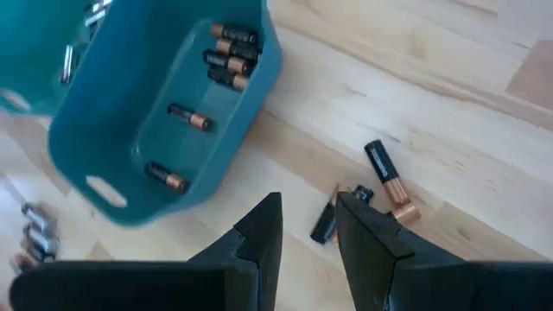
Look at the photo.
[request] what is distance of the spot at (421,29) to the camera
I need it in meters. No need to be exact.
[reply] 0.22 m.
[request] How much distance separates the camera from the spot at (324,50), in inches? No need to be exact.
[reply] 10 in.
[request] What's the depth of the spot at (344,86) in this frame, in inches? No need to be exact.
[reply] 9 in.
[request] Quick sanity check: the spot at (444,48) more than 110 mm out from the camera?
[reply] Yes.
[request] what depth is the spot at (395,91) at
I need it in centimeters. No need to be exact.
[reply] 22 cm.
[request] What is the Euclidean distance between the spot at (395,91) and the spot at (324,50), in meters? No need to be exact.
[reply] 0.07 m.
